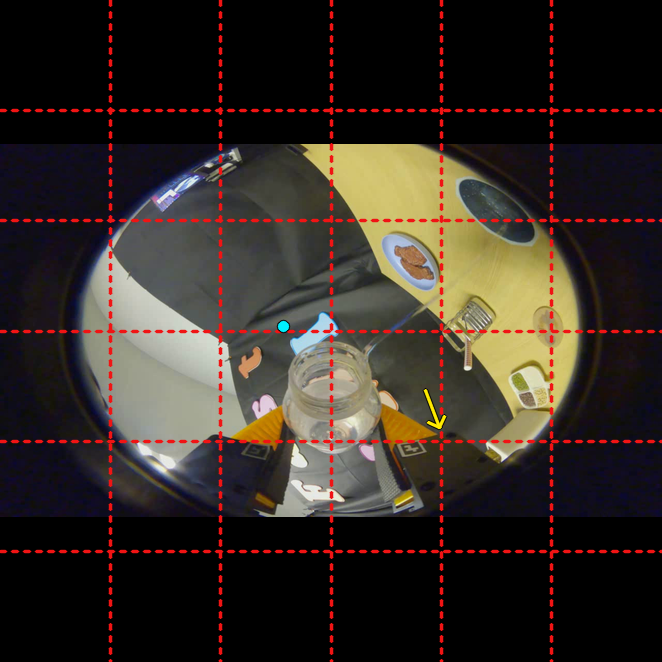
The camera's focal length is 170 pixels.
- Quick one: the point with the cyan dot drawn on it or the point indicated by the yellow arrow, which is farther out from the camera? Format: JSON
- {"answer": "point with the cyan dot drawn on it"}
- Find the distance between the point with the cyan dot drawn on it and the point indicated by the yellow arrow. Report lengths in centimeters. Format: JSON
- {"answer_cm": 108.7}
